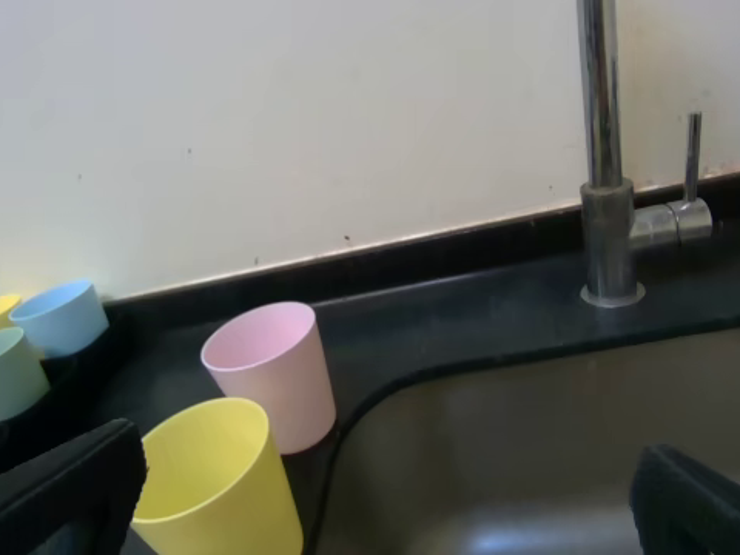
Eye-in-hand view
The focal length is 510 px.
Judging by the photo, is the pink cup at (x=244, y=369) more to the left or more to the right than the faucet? left
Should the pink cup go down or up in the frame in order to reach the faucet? up
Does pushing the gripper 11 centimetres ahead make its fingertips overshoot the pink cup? Nope
